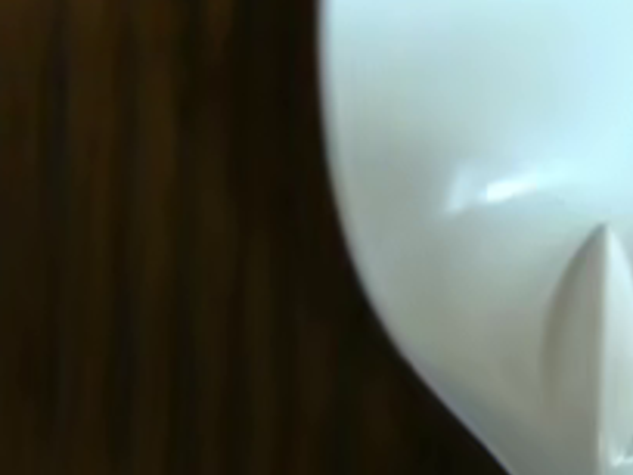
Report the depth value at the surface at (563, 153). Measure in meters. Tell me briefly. From where the picture was taken, the surface at (563, 153) is about 0.073 m away.
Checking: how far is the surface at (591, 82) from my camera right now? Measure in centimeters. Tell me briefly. The camera is separated from the surface at (591, 82) by 7.1 cm.
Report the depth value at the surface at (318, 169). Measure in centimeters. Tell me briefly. From the lens, the surface at (318, 169) is about 8.0 cm away.
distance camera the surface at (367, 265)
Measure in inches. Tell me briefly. The surface at (367, 265) sits 3.1 in from the camera.
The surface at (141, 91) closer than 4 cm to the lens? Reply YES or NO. NO
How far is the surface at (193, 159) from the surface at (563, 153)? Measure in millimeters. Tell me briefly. Measured in 3D, the distance from the surface at (193, 159) to the surface at (563, 153) is 28 mm.
